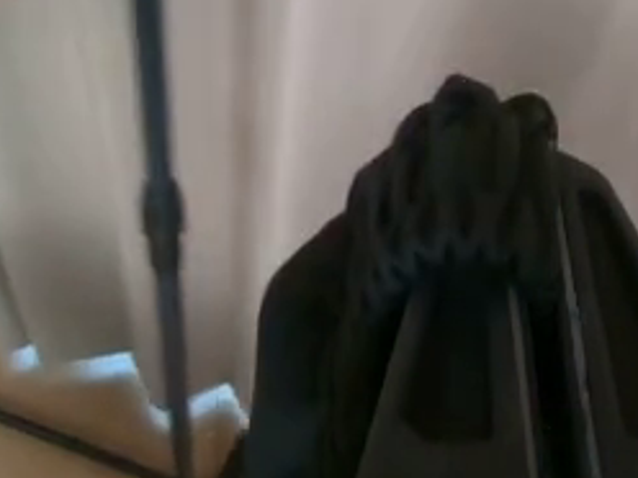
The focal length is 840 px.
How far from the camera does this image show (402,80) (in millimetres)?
782

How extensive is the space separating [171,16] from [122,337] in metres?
0.735

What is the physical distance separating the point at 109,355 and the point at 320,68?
875 millimetres

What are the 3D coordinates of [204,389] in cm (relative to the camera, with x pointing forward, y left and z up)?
(143.1, 18.0, -24.5)

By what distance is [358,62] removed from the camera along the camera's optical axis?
0.751m

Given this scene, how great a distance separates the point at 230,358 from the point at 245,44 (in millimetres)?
672

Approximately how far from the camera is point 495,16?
0.652 m

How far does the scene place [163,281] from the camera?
2.338 ft

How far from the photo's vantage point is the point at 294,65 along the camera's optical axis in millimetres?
741

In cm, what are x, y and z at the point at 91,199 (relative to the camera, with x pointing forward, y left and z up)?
(114.1, 28.6, 5.3)

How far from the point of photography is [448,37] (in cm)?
70.4

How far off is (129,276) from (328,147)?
1.352 feet

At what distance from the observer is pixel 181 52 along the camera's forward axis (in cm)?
86.3

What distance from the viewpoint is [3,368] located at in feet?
4.901

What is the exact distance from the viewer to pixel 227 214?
107.8 cm

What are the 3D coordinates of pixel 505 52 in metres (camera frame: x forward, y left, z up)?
(0.666, -0.152, 0.153)
